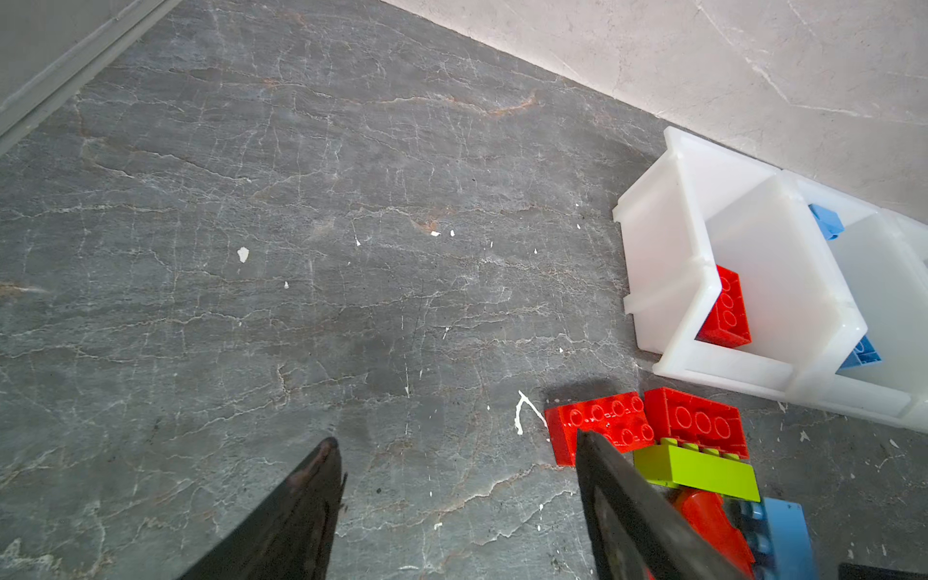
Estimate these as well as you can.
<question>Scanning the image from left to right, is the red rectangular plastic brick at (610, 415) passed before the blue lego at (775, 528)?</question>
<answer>yes</answer>
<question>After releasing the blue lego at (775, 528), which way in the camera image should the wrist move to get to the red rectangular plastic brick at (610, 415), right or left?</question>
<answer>left</answer>
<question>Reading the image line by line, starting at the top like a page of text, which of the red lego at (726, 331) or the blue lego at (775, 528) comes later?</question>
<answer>the blue lego</answer>
